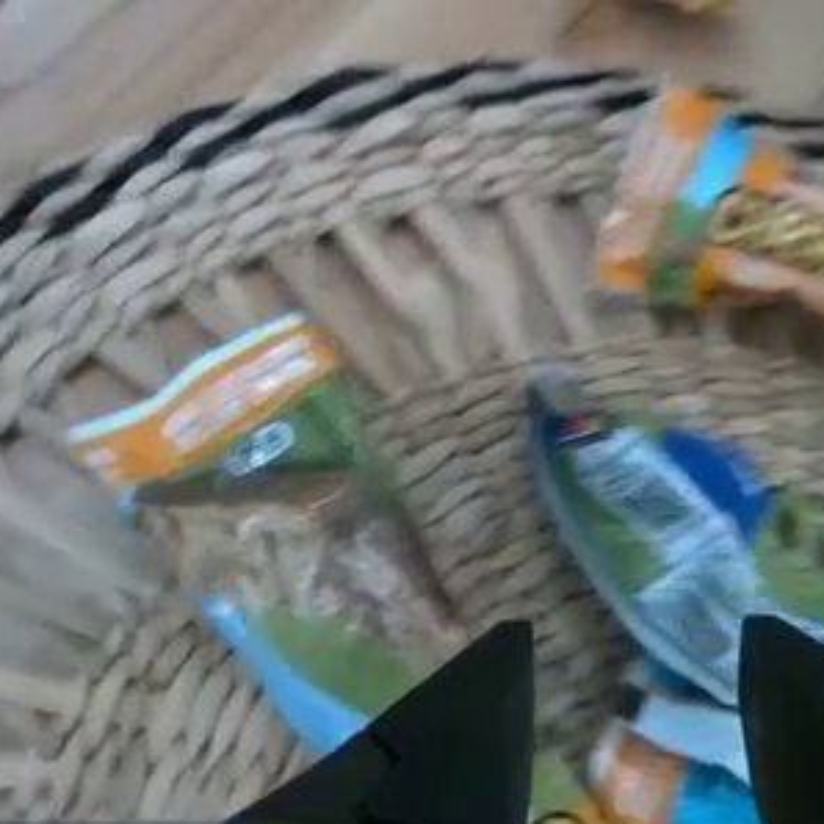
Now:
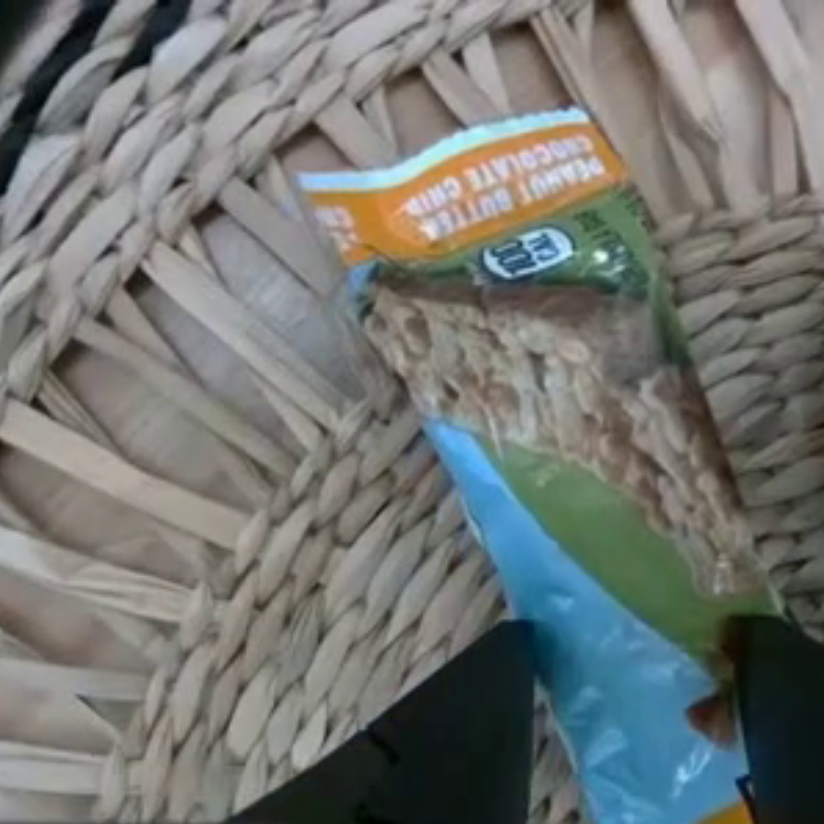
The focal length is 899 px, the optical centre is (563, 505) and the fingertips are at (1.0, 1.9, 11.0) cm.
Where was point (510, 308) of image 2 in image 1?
[245, 499]
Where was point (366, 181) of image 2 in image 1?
[125, 418]
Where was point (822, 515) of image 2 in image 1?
[556, 598]
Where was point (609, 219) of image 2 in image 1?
[323, 404]
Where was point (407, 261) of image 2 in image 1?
[165, 475]
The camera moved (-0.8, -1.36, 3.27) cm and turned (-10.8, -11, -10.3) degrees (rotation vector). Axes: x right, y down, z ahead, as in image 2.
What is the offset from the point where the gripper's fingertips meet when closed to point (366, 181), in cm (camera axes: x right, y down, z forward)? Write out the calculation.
Same point in image 1: (125, 418)
Lens distortion: too large to triangulate
Depth by eye ≈ 11.5 cm
Right of the camera = (x - centre x) × depth / focal length = (366 - 563) × 11.5 / 899 = -2.5 cm
Down from the camera = (y - centre y) × depth / focal length = (181 - 505) × 11.5 / 899 = -4.1 cm
From the fingertips = (right, down, depth) - fingertips = (-2.5, -4.1, 11.5) - (1.0, 1.9, 11.0) = (-3.5, -6.0, 0.5) cm
If I closed now, would that point be between the fingertips? no
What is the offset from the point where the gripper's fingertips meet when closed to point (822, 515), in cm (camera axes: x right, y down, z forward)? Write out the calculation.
Same point in image 1: (556, 598)
Lens distortion: small
Without the rotation = (556, 598) rotated by (10.8, 11, 10.3) degrees = (728, 442)
Shift in x = 728 - 822 = -94 px
Pixels from centre = 728 - 563 = 165 px
Depth = (focal length × move right - pixels from centre × move ahead) / shift = (899 × (-0.8) - 165 × 3.27) / (-94) = (-719.2 - 539.55) / (-94) = -1258.75 / (-94) = 13.4 cm
Right of the camera = (x - centre x) × depth / focal length = (822 - 563) × 13.4 / 899 = 3.9 cm
Down from the camera = (y - centre y) × depth / focal length = (515 - 505) × 13.4 / 899 = 0.1 cm
From the fingertips = (right, down, depth) - fingertips = (3.9, 0.1, 13.4) - (1.0, 1.9, 11.0) = (2.9, -1.8, 2.4) cm
If I closed now, would that point be between the fingertips? no
